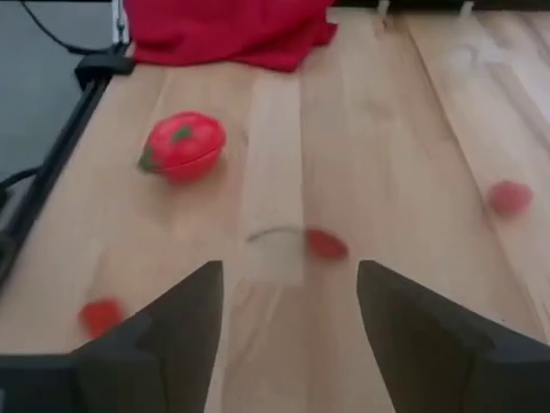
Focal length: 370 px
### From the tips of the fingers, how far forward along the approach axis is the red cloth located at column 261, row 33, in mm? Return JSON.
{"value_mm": 340}

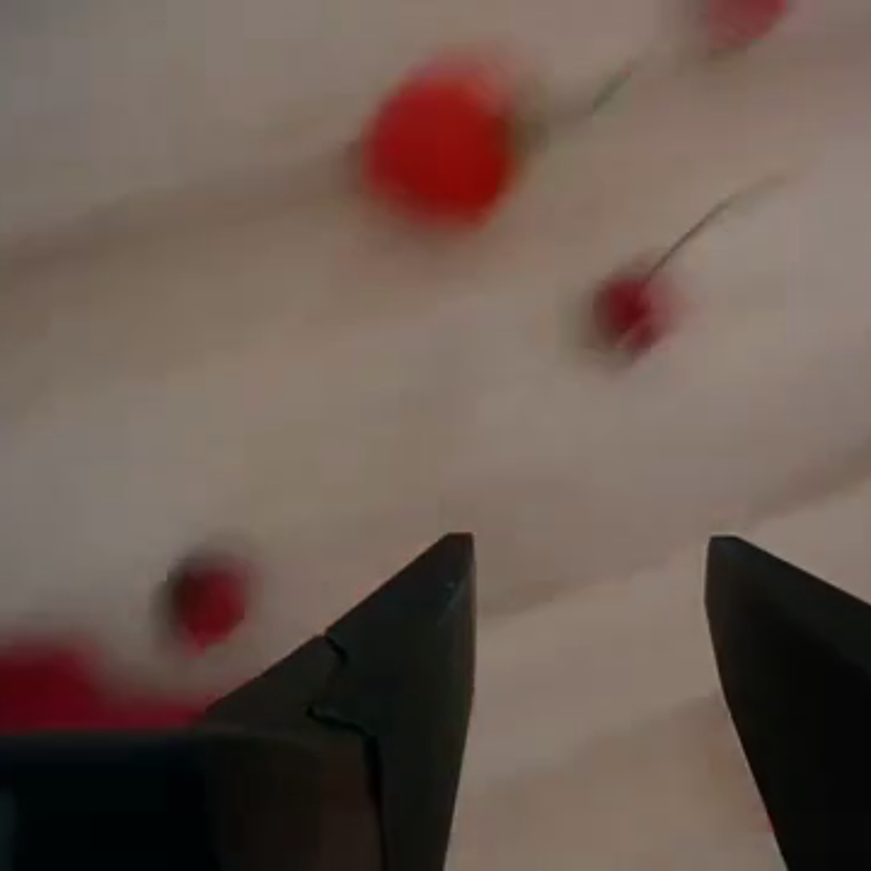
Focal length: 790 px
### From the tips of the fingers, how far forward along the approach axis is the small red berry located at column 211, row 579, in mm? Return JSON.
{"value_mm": 97}

